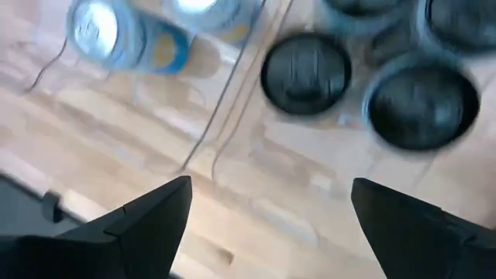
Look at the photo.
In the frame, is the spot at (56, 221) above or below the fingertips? below
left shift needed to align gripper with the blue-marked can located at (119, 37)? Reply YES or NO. YES
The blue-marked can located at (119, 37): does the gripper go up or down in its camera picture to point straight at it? up
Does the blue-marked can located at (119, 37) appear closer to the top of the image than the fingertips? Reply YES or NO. YES
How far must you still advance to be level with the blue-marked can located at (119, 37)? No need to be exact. about 5 inches
